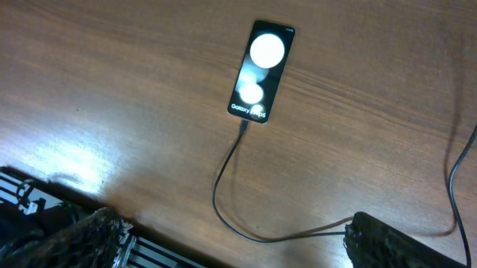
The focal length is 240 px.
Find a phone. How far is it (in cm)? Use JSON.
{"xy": [270, 39], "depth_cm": 40.3}
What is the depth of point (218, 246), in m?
0.415
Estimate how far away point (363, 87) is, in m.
0.380
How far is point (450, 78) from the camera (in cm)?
36.0
